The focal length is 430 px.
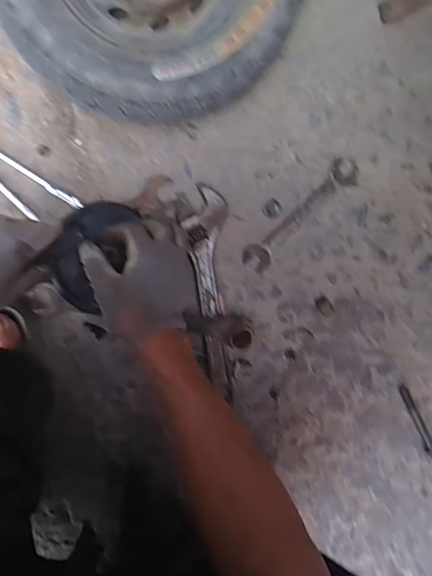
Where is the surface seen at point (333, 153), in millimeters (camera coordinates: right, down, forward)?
(154, -179, 561)

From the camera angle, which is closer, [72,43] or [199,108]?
[72,43]

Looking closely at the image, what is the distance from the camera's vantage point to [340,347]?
62.6cm

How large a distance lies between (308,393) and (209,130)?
385 millimetres

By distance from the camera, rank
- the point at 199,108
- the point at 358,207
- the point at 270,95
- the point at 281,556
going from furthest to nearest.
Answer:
the point at 358,207
the point at 270,95
the point at 199,108
the point at 281,556

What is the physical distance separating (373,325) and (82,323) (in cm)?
39.6

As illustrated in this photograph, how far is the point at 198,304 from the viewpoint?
0.553 m

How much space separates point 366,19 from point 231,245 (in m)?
0.339

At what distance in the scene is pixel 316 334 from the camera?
611 mm

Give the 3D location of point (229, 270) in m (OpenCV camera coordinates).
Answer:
(0.017, -0.025, 0.562)

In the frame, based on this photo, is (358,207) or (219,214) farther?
(358,207)

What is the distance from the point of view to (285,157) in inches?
21.57

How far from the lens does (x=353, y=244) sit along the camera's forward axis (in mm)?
606

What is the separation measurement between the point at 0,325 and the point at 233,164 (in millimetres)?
342

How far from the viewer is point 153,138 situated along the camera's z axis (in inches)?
19.79

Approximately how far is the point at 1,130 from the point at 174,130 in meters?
0.205

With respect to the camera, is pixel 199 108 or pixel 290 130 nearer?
pixel 199 108

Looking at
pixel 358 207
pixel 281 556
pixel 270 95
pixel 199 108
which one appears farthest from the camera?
pixel 358 207

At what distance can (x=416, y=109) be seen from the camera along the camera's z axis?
543 millimetres

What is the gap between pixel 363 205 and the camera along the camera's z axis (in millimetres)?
586

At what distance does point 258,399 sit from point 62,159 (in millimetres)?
409

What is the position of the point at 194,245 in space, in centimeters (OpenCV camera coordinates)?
(-2.7, -5.4, 53.0)

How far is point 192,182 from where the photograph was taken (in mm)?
521
